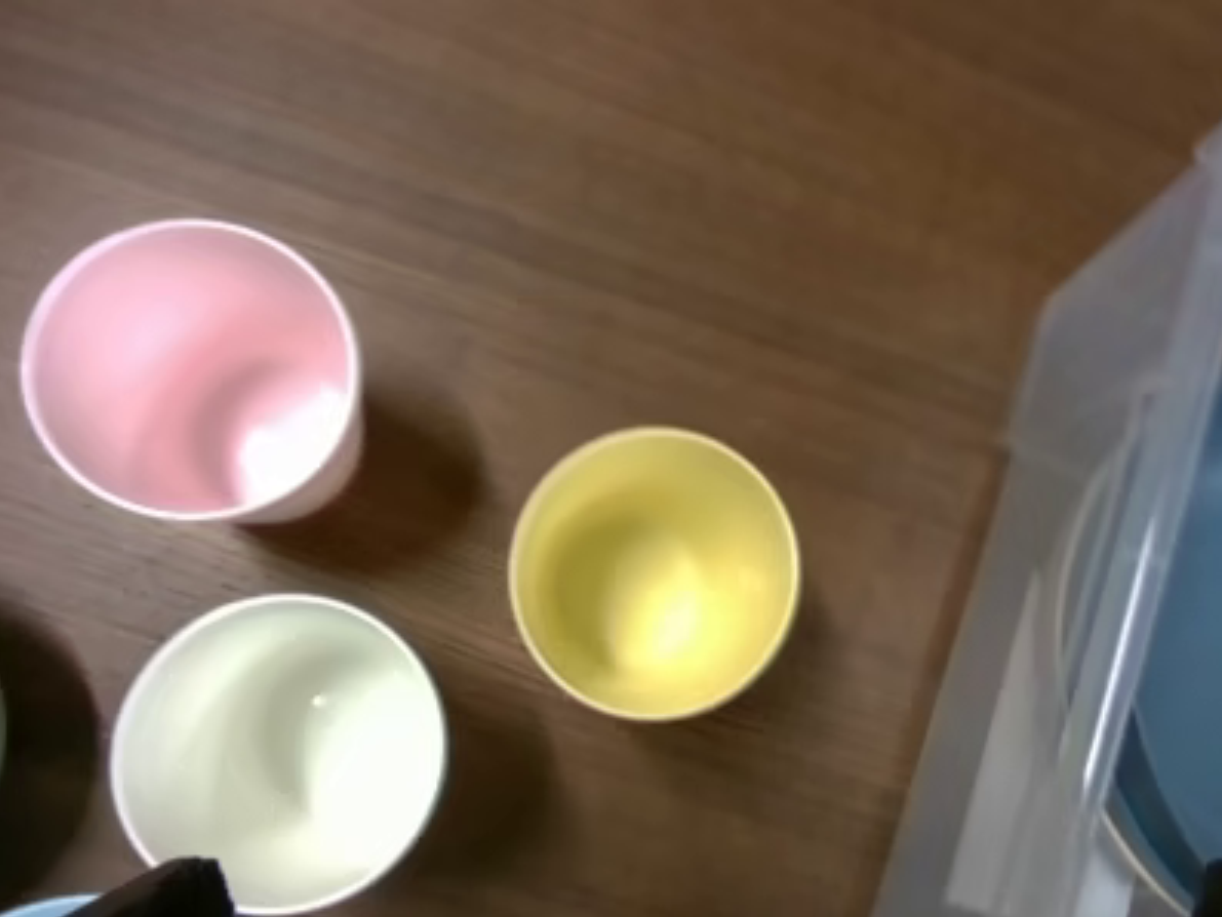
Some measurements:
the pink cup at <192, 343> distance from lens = 300 mm
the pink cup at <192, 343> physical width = 93 mm
